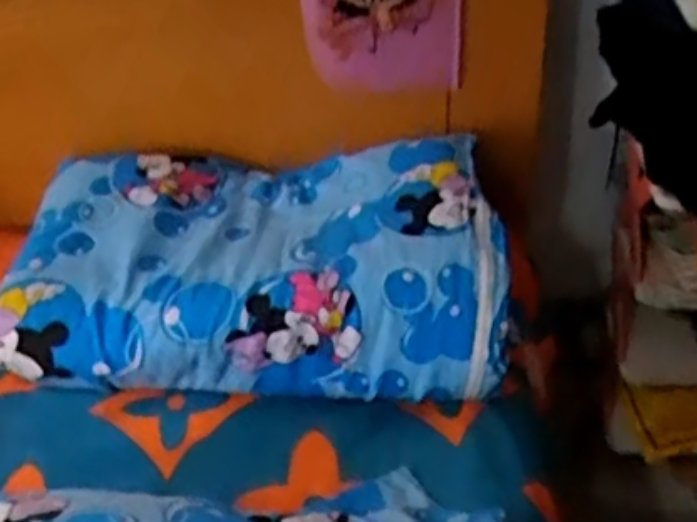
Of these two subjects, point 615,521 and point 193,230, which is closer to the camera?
point 193,230

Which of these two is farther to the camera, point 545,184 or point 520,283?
point 545,184

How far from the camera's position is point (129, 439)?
106.1 centimetres

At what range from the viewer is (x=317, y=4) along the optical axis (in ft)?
3.765

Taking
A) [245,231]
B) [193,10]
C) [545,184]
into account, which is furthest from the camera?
[545,184]

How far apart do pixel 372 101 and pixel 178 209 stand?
303 mm

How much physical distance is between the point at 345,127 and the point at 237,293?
405mm

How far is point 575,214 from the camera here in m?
1.495

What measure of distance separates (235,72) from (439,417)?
0.593 metres

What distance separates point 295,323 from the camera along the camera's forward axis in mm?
994

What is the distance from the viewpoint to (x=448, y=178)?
1123 millimetres

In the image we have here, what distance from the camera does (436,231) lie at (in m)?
1.059

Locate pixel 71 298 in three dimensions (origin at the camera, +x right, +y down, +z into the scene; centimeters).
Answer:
(-30.5, 4.1, 102.6)

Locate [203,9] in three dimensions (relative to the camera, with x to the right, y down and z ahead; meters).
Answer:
(-0.197, -0.343, 1.272)

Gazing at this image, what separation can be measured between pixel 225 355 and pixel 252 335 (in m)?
0.043

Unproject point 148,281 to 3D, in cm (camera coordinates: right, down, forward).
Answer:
(-22.3, 2.3, 104.0)

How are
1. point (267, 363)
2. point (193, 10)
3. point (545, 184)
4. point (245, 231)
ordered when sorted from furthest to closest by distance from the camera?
point (545, 184)
point (193, 10)
point (245, 231)
point (267, 363)

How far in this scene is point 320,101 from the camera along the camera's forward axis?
4.288 feet

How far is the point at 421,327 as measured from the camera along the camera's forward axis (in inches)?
39.35

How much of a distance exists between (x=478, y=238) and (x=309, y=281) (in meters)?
0.196

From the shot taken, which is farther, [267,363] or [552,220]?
[552,220]

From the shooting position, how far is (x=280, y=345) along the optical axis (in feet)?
3.313

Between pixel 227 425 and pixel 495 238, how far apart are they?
0.370 m
